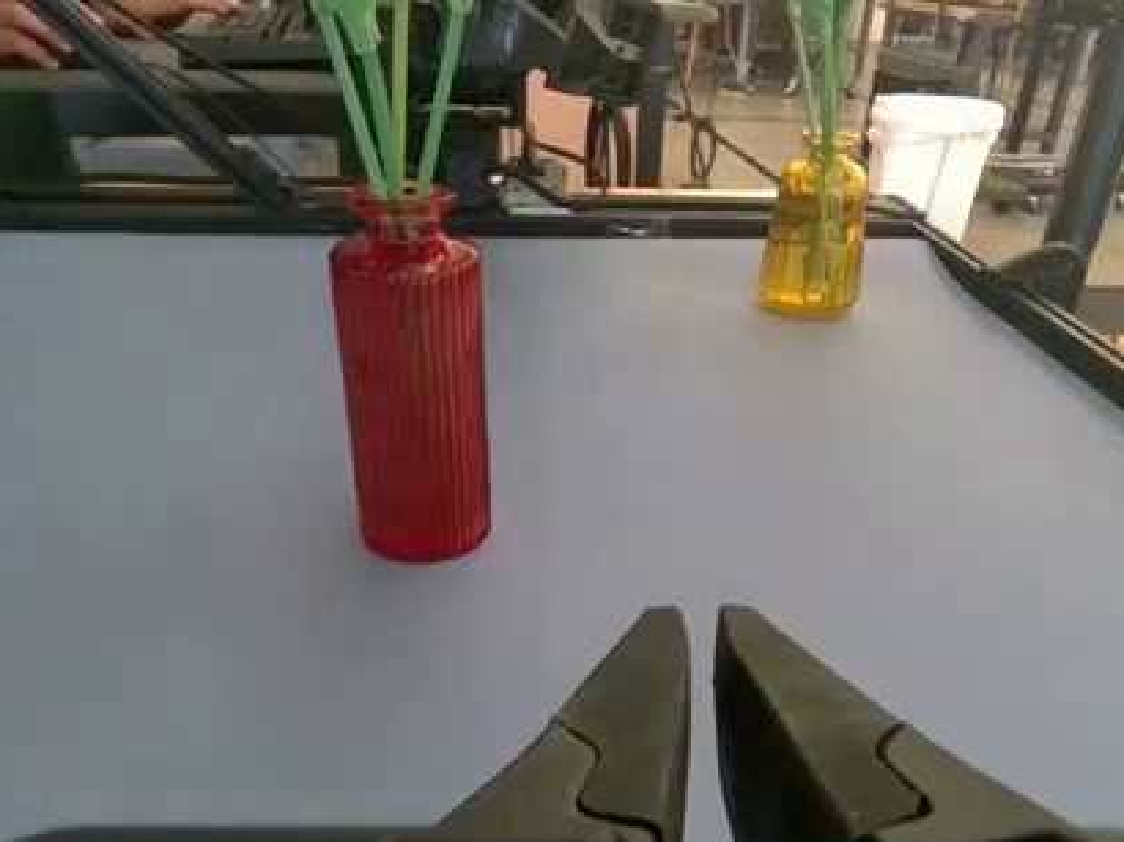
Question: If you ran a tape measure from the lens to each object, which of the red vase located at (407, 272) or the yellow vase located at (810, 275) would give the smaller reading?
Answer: the red vase

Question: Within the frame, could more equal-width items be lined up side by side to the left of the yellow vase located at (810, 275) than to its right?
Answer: yes

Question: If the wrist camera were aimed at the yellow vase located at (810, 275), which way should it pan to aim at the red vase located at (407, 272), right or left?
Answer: left

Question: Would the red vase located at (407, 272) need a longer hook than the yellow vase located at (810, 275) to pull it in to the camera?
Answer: no

